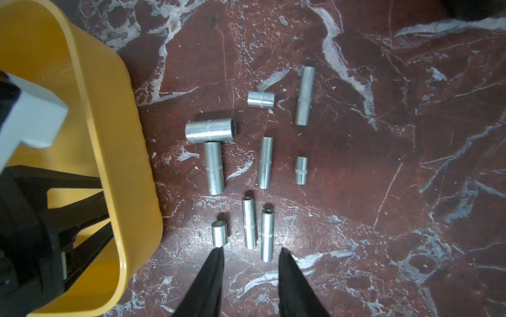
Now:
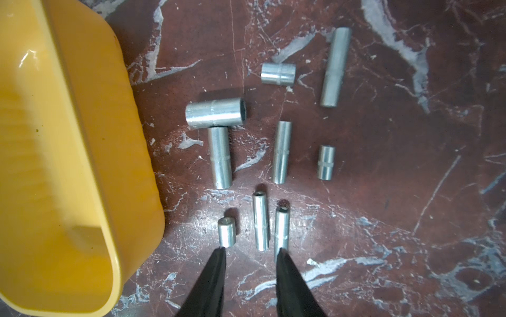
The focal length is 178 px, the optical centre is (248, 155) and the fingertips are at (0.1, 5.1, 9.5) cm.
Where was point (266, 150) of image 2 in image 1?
[253, 161]
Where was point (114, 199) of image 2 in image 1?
[124, 203]
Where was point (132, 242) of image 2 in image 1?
[135, 245]
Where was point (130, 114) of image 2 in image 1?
[136, 131]
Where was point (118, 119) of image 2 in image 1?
[127, 135]
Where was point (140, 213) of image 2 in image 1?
[143, 218]
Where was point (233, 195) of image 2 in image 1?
[225, 201]
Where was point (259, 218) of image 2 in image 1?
[248, 220]
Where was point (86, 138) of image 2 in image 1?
[104, 151]
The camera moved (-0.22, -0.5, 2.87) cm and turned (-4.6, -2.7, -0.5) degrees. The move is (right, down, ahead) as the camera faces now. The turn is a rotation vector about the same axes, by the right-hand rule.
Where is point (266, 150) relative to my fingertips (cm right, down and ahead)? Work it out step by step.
In image 1: (253, 161)
Lens distortion: small
Without the rotation = (253, 161) rotated by (4.6, 2.7, 0.5) degrees = (261, 147)
Parallax in x = 261 - 266 = -5 px, too small to triangulate
Depth: about 15.2 cm
Right of the camera = (x - centre x) * depth / focal length = (266 - 248) * 15.2 / 178 = 1.5 cm
Down from the camera = (y - centre y) * depth / focal length = (150 - 155) * 15.2 / 178 = -0.4 cm
Offset = (right, down, depth) - fingertips = (1.5, -0.4, 15.2) - (0.1, 5.1, 9.5) = (1.4, -5.5, 5.7) cm
Between the fingers? no
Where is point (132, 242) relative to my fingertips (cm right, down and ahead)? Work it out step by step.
In image 1: (135, 245)
Lens distortion: small
Without the rotation = (135, 245) rotated by (4.6, 2.7, 0.5) degrees = (149, 225)
Parallax in x = 149 - 132 = 17 px
Pixels from centre = 149 - 248 = -99 px
Depth = (focal length * move right - pixels from centre * move ahead) / parallax = (178 * (-0.22) - (-99) * 2.87) / 17 = (-39.16 - (-284.13)) / 17 = 244.97 / 17 = 14.4 cm
Right of the camera: about -9.4 cm
Down from the camera: about 6.5 cm
Offset = (right, down, depth) - fingertips = (-9.4, 6.5, 14.4) - (0.1, 5.1, 9.5) = (-9.5, 1.4, 4.9) cm
Between the fingers? no
